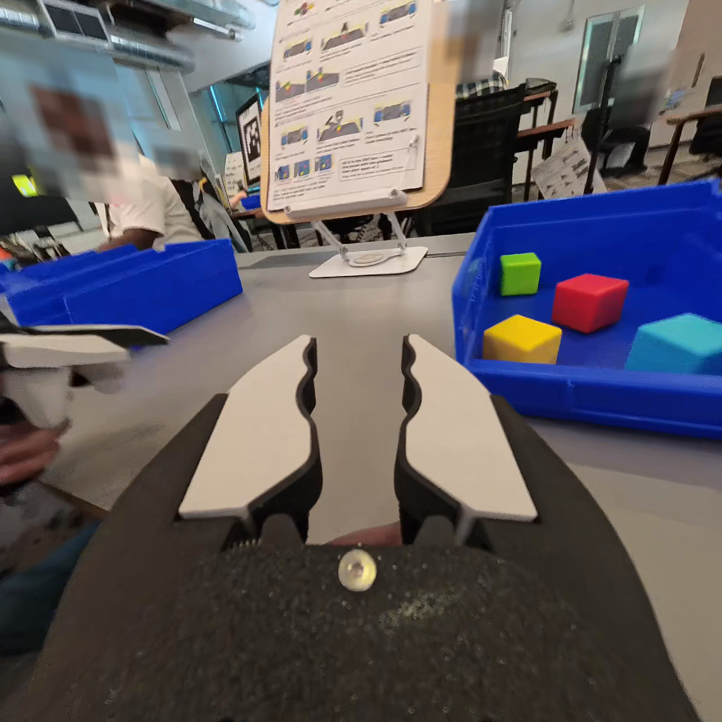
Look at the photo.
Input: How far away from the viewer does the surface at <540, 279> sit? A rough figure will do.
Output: From where the picture was taken, the surface at <540, 279> is about 16 in away.
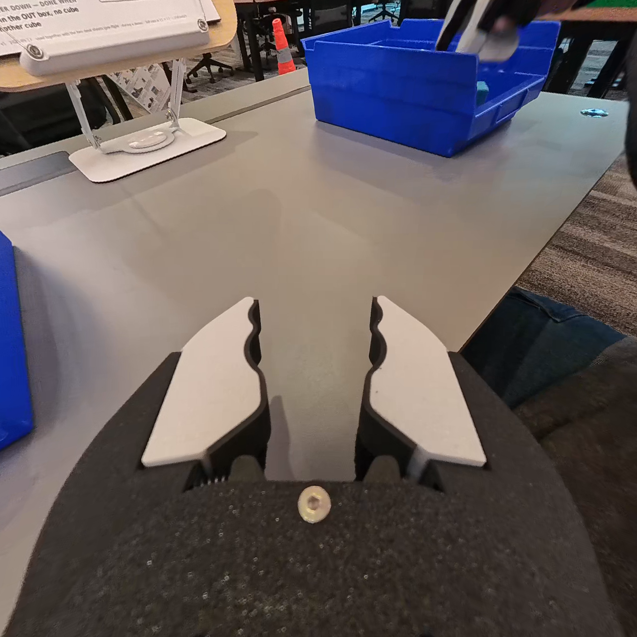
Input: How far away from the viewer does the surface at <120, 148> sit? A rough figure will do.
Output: From where the picture was taken, the surface at <120, 148> is about 17 in away.
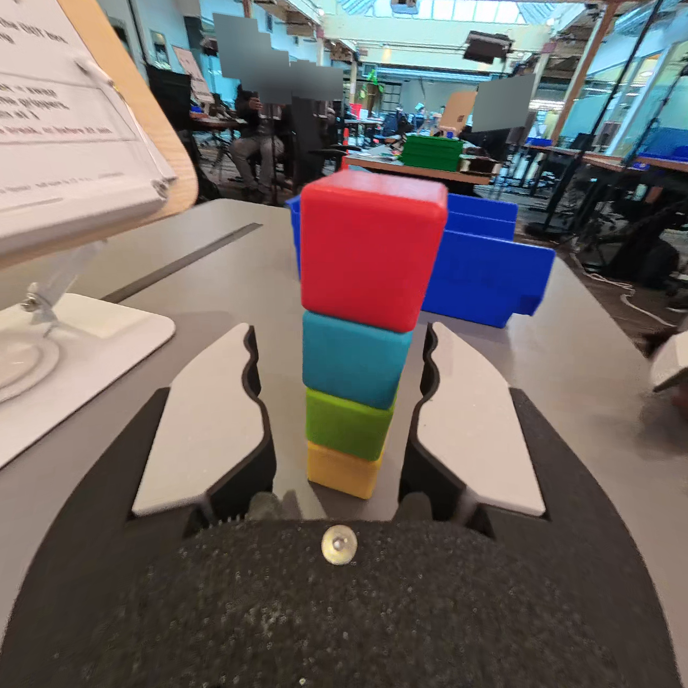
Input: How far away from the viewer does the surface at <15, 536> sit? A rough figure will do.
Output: From where the picture was taken, the surface at <15, 536> is about 6 in away.
